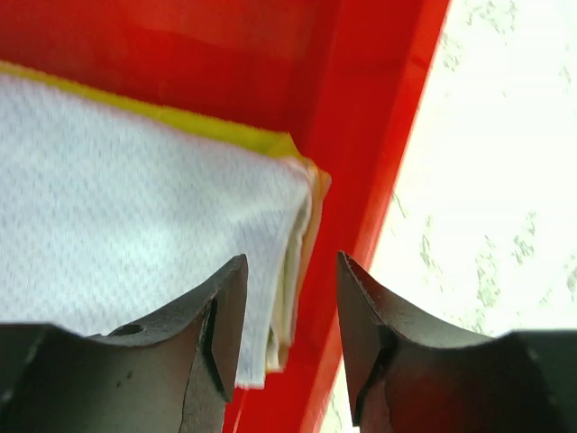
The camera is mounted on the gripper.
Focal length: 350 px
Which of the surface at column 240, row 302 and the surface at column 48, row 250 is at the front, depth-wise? surface at column 240, row 302
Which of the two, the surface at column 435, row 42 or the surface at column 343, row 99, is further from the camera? surface at column 343, row 99
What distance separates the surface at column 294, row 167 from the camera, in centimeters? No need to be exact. 18
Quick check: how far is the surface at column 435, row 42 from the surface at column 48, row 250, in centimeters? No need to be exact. 19
